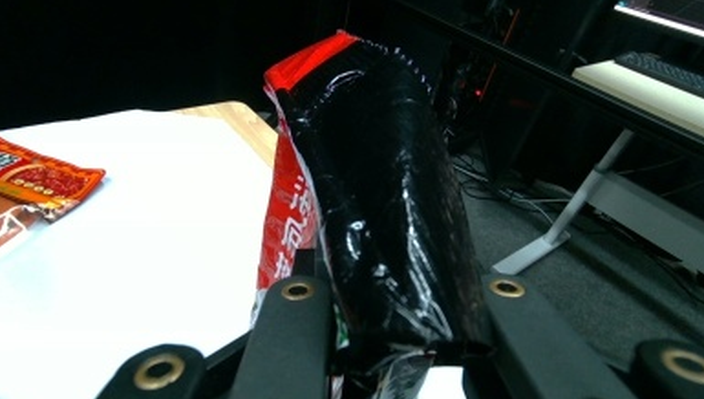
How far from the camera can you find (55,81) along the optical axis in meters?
1.034

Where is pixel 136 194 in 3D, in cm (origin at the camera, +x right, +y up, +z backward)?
(-25.3, 0.5, -45.7)

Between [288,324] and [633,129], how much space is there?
0.996 meters

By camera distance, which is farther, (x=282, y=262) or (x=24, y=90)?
(x=24, y=90)

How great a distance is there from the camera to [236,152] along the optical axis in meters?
0.566

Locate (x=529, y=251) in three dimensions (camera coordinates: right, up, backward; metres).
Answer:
(0.693, -0.204, -1.570)

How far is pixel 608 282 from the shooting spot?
157.1cm

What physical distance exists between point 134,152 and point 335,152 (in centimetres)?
51.7

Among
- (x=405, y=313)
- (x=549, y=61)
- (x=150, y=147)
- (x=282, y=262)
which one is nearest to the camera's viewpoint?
(x=405, y=313)

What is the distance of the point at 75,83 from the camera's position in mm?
1073

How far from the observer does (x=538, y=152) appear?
6.541ft

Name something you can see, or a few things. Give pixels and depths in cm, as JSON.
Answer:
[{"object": "orange sachet", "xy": [11, 193], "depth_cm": 40.3}, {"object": "white table", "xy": [156, 216], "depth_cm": 44.0}]

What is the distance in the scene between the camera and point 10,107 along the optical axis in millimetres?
995

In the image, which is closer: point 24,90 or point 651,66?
point 24,90

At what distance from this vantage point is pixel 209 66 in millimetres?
1339

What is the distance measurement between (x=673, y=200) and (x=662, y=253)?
293 millimetres

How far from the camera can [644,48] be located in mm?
1400

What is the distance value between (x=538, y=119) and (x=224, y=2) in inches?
46.14
